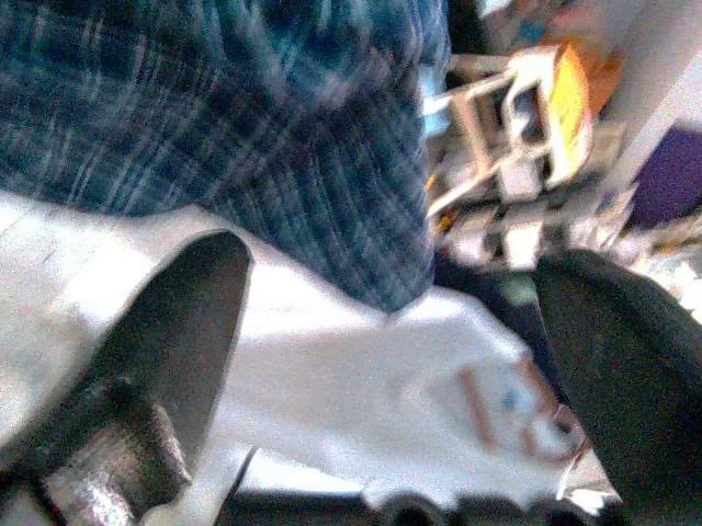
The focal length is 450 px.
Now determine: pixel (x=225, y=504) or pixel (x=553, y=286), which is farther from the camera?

Pixel (x=553, y=286)

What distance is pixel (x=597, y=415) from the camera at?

About 8.0 centimetres

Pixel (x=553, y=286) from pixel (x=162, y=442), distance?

About 8.0 centimetres

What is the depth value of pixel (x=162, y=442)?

About 6.3 centimetres

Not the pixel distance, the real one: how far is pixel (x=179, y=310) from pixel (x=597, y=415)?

About 7.5 centimetres

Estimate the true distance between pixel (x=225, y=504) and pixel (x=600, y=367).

About 6.5 centimetres

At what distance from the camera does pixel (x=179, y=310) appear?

About 6.7 centimetres

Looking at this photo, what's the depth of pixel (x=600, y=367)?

About 7.8 centimetres

